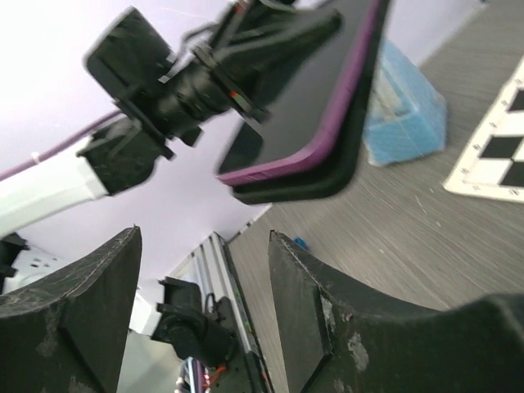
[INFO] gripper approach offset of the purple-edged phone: 4.1cm
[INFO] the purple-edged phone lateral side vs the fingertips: right
